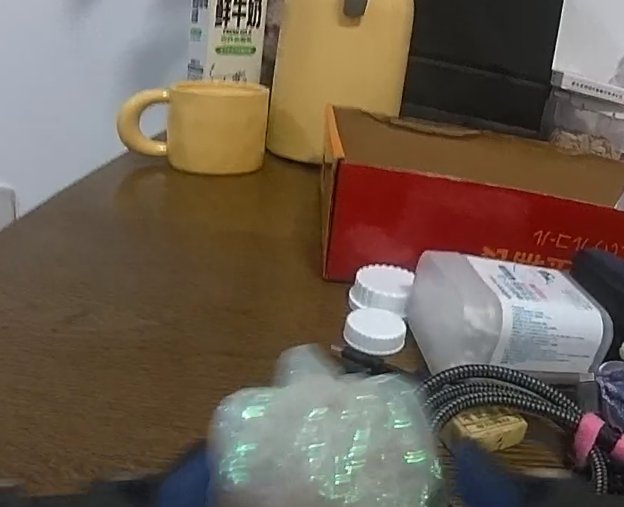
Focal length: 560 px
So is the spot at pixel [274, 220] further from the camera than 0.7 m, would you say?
no
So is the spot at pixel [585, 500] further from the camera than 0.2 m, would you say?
no
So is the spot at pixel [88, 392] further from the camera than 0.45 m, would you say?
no
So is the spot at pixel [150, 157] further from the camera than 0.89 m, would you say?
no
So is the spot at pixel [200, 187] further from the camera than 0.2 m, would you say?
yes
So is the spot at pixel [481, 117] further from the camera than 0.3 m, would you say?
yes
